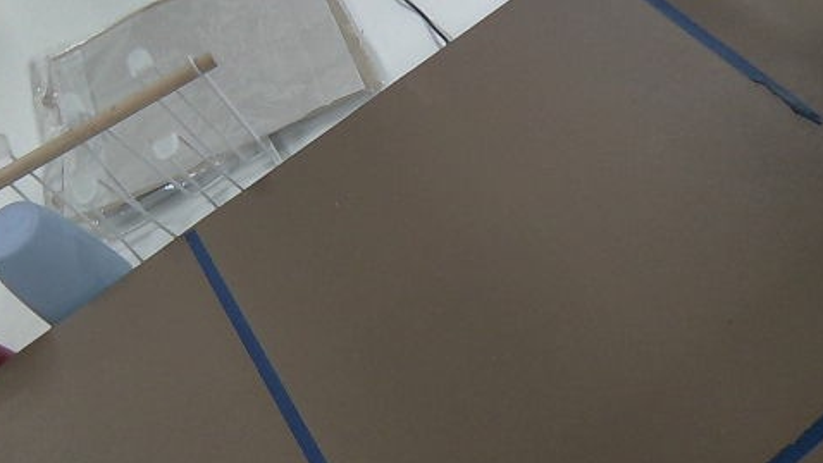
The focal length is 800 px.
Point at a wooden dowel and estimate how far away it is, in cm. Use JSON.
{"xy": [54, 148], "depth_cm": 61.5}
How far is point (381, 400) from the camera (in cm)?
52.8
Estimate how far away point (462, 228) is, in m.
0.58
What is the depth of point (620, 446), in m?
0.48
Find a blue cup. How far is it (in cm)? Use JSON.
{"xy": [50, 262], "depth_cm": 60.8}
